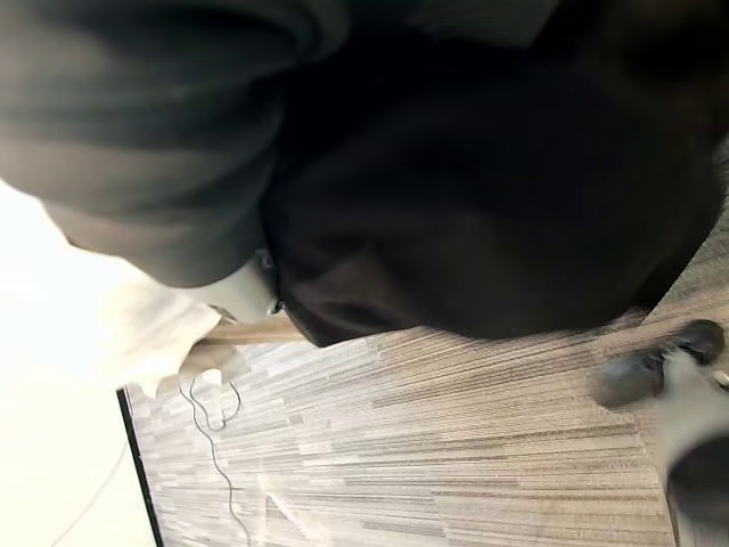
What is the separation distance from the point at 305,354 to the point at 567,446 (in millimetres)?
758

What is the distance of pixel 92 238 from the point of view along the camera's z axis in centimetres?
9.1

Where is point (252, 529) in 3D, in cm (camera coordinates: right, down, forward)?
(-43.6, 102.6, 145.3)

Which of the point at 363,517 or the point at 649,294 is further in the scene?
the point at 363,517

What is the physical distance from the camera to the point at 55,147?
0.210 ft

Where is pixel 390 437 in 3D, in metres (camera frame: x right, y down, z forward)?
(0.095, 0.410, 0.939)

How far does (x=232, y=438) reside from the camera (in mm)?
1512

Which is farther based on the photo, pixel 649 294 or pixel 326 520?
pixel 326 520

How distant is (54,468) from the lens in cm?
194.6

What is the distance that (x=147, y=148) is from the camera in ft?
0.222

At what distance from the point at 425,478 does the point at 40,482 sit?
88.68 inches

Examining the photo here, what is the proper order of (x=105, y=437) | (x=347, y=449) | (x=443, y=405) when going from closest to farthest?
(x=443, y=405) → (x=347, y=449) → (x=105, y=437)

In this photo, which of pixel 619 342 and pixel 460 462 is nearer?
pixel 619 342

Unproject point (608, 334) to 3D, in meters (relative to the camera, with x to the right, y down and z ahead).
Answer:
(0.450, 0.084, 0.610)

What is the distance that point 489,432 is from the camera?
2.498 feet

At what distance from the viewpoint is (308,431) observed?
1.167m

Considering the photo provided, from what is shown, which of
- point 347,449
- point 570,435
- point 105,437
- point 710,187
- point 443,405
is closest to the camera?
point 710,187

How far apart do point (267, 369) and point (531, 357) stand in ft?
3.075

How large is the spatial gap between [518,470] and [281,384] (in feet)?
2.635

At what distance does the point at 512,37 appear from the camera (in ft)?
0.314

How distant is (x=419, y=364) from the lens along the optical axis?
2.816ft

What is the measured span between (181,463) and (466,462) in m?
1.751

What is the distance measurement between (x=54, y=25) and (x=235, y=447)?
170.8 centimetres
